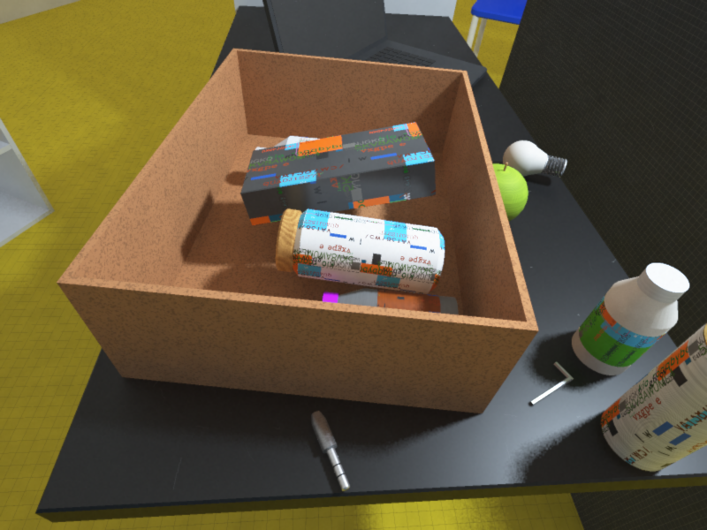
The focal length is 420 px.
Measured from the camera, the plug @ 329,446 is 306 mm away.
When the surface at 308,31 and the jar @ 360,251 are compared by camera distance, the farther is the surface at 308,31.
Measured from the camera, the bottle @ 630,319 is 329 mm away.
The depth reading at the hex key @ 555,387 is 361 mm.
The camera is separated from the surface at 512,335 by 262 mm.
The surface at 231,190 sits 521 mm from the camera.
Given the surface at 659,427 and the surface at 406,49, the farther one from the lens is the surface at 406,49.
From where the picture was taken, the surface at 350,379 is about 319 mm away.
